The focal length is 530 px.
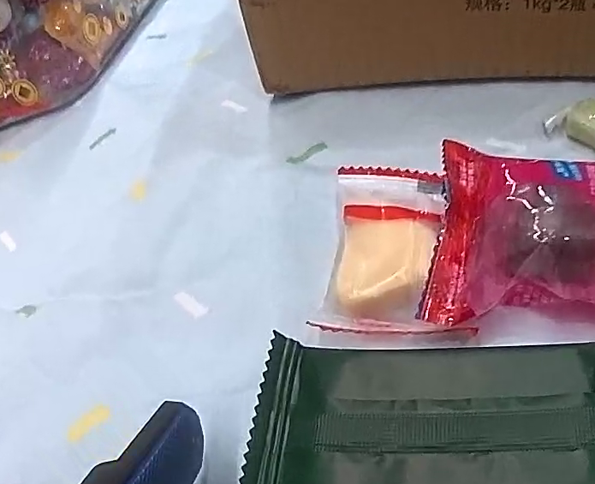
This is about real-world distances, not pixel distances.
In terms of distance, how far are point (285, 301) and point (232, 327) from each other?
0.67 inches

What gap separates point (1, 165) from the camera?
25.1cm

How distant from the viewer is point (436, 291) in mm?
120

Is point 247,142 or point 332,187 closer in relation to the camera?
point 332,187

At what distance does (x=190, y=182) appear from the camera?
19.5 cm

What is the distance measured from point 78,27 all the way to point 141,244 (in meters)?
0.162

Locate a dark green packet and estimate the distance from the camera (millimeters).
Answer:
(437, 451), 106 millimeters

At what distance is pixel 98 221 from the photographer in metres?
0.196

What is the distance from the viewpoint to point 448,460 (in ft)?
0.341

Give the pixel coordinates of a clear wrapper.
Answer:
[377, 249]

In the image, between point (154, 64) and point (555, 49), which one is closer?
point (555, 49)

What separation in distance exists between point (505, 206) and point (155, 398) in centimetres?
10.7

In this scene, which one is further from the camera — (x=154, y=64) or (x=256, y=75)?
(x=154, y=64)

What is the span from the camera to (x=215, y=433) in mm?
129

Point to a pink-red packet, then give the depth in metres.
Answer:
(562, 241), 0.113 metres

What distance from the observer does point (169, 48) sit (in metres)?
0.281

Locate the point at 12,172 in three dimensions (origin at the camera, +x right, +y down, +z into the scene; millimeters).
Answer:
(-149, -35, 242)

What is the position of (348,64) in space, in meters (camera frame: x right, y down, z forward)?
(0.018, -0.069, 0.197)

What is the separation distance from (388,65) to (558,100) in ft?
0.222

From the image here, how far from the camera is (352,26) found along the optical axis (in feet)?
0.601
